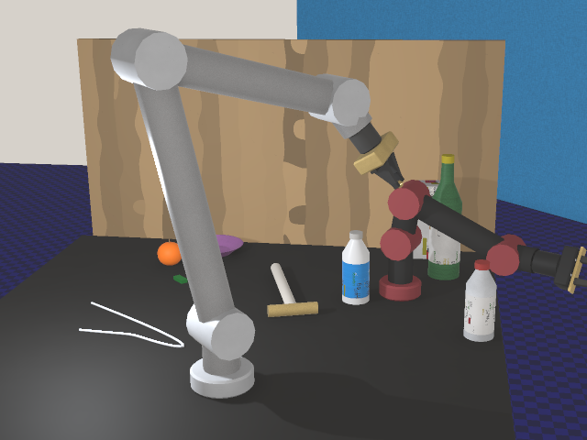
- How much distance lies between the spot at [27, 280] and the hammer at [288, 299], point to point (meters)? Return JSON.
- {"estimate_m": 0.68}
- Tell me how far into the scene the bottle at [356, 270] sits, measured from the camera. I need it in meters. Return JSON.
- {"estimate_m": 1.99}
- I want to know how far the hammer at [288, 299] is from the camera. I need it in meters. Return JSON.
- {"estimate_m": 1.98}
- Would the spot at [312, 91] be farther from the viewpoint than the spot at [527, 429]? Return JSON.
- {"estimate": false}
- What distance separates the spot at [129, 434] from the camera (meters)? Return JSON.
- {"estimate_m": 1.48}
